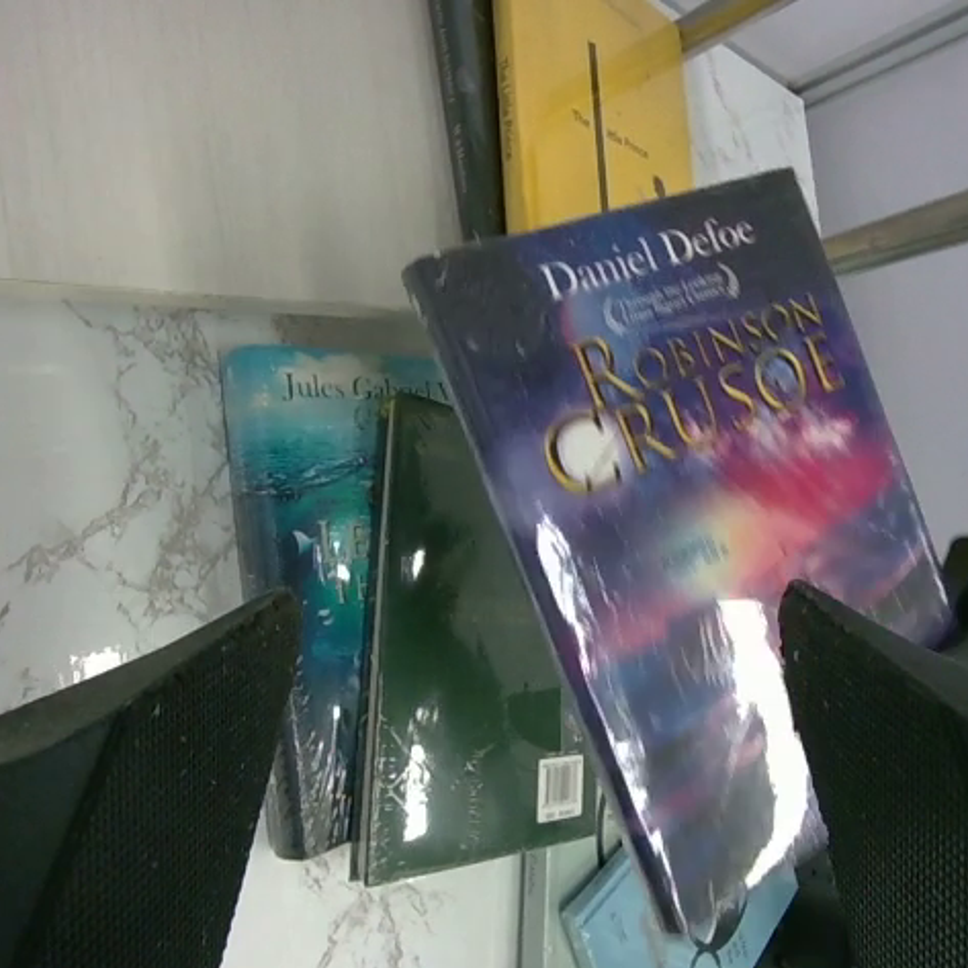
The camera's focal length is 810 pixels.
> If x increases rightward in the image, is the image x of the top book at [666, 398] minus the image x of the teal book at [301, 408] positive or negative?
Positive
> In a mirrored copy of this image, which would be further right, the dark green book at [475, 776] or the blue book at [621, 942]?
The dark green book
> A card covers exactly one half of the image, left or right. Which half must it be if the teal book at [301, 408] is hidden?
Left
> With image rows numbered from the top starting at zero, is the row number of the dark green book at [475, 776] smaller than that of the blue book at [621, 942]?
Yes
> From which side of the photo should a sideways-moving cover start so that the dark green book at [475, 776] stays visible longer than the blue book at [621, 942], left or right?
Right
